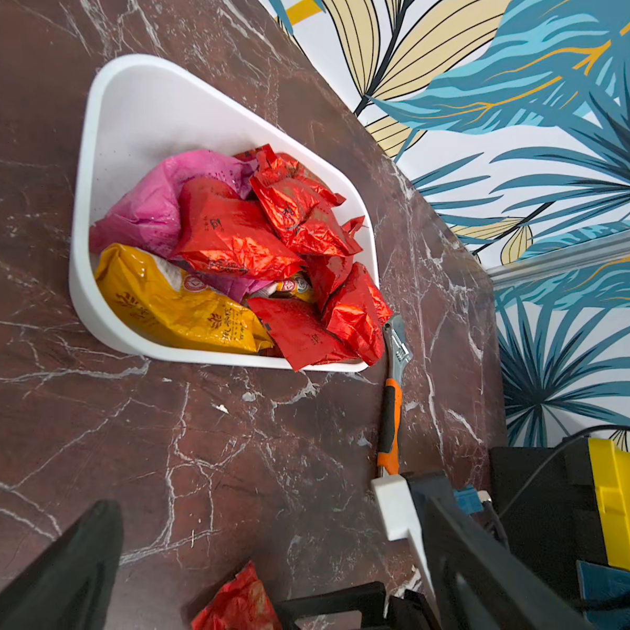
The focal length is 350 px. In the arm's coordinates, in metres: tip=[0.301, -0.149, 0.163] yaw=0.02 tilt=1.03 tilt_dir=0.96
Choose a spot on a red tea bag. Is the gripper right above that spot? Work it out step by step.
Red tea bag: pixel (228, 241)
Spot straight below the gripper: (86, 469)
Error right in the picture ≈ 0.033 m
Error up in the picture ≈ 0.114 m
Picture right, in the arm's axes = (cos(yaw), sin(yaw)) = (cos(0.02), sin(0.02)) = (1.000, 0.020)
Picture up, in the arm's axes = (-sin(yaw), cos(yaw)) = (-0.020, 1.000)
Move = error right × picture right + error up × picture up = 0.033 × (1.000, 0.020) + 0.114 × (-0.020, 1.000) = (0.031, 0.115) m
Goal = tip + move = (0.301, -0.149) + (0.031, 0.115) = (0.332, -0.034) m
Distance to move = √(0.031² + 0.115²) = 0.119 m
Lined up (within 0.02 m)? 0.119 ≥ 0.02, so no
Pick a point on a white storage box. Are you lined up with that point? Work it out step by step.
White storage box: pixel (155, 114)
Spot straight below the gripper: (86, 469)
Error right in the picture ≈ 0.000 m
Error up in the picture ≈ 0.200 m
Picture right, in the arm's axes = (cos(yaw), sin(yaw)) = (cos(0.02), sin(0.02)) = (1.000, 0.020)
Picture up, in the arm's axes = (-sin(yaw), cos(yaw)) = (-0.020, 1.000)
Move = error right × picture right + error up × picture up = 0.000 × (1.000, 0.020) + 0.200 × (-0.020, 1.000) = (-0.004, 0.200) m
Goal = tip + move = (0.301, -0.149) + (-0.004, 0.200) = (0.297, 0.051) m
Distance to move = √((-0.004)² + 0.200²) = 0.200 m
Lined up (within 0.02 m)? 0.200 ≥ 0.02, so no
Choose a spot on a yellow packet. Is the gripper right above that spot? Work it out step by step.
Yellow packet: pixel (158, 298)
Spot straight below the gripper: (86, 469)
Error right in the picture ≈ 0.007 m
Error up in the picture ≈ 0.082 m
Picture right, in the arm's axes = (cos(yaw), sin(yaw)) = (cos(0.02), sin(0.02)) = (1.000, 0.020)
Picture up, in the arm's axes = (-sin(yaw), cos(yaw)) = (-0.020, 1.000)
Move = error right × picture right + error up × picture up = 0.007 × (1.000, 0.020) + 0.082 × (-0.020, 1.000) = (0.005, 0.082) m
Goal = tip + move = (0.301, -0.149) + (0.005, 0.082) = (0.306, -0.067) m
Distance to move = √(0.005² + 0.082²) = 0.082 m
Lined up (within 0.02 m)? 0.082 ≥ 0.02, so no
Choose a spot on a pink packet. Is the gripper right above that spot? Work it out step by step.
Pink packet: pixel (141, 221)
Spot straight below the gripper: (86, 469)
Error right in the picture ≈ -0.008 m, ignoring height (the point only appears right of the landing spot because of the viewpoint)
Error up in the picture ≈ 0.118 m
Picture right, in the arm's axes = (cos(yaw), sin(yaw)) = (cos(0.02), sin(0.02)) = (1.000, 0.020)
Picture up, in the arm's axes = (-sin(yaw), cos(yaw)) = (-0.020, 1.000)
Move = error right × picture right + error up × picture up = -0.008 × (1.000, 0.020) + 0.118 × (-0.020, 1.000) = (-0.010, 0.118) m
Goal = tip + move = (0.301, -0.149) + (-0.010, 0.118) = (0.291, -0.031) m
Distance to move = √((-0.010)² + 0.118²) = 0.118 m
Lined up (within 0.02 m)? 0.118 ≥ 0.02, so no
